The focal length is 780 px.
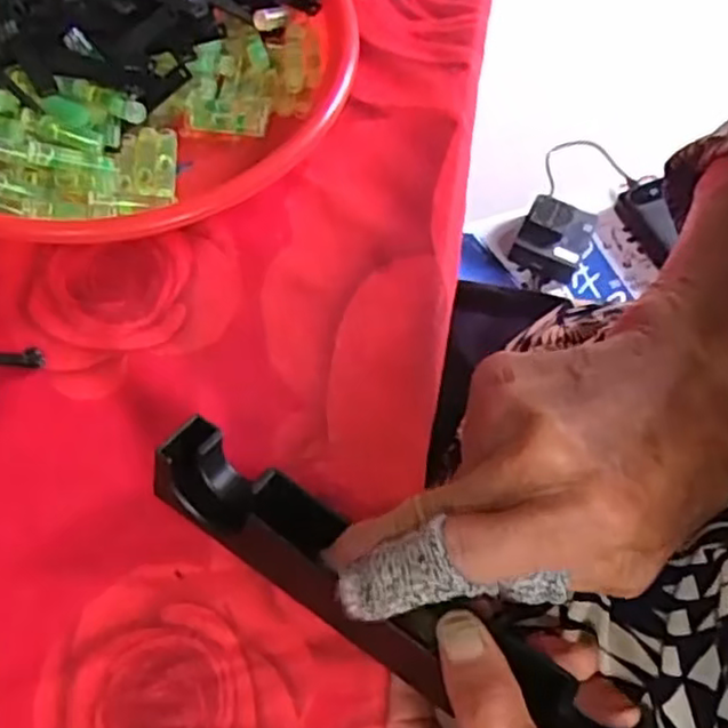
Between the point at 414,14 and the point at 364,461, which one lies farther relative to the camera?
the point at 414,14

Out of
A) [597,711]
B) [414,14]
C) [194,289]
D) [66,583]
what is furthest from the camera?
[414,14]

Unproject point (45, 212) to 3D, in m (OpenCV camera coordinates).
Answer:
(-0.142, -0.067, 0.341)

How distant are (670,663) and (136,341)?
23.9 centimetres

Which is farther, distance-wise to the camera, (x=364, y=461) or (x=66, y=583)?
(x=364, y=461)

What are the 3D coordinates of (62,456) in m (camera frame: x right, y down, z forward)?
(-0.123, 0.038, 0.310)

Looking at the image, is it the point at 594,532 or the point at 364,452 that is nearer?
the point at 594,532

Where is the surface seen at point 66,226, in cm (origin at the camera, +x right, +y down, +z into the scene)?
(-12.7, -5.8, 32.7)

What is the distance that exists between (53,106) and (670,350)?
283 millimetres

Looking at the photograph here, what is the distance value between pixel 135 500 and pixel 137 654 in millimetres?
59

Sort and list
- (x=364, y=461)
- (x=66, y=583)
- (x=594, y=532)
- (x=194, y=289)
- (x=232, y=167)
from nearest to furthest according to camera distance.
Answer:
(x=594, y=532) < (x=66, y=583) < (x=364, y=461) < (x=194, y=289) < (x=232, y=167)

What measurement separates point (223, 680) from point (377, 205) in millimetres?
225

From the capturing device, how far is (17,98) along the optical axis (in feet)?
1.136

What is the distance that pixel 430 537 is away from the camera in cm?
21.7

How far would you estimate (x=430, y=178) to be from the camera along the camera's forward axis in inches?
15.26

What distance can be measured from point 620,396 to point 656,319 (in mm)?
49

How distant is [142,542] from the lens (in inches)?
11.60

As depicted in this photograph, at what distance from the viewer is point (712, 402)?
0.247m

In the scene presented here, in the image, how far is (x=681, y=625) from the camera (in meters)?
0.253

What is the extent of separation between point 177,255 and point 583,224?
61.2 centimetres

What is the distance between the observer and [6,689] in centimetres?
26.7

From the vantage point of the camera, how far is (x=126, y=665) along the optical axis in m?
0.272

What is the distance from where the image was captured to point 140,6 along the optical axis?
37.3 centimetres
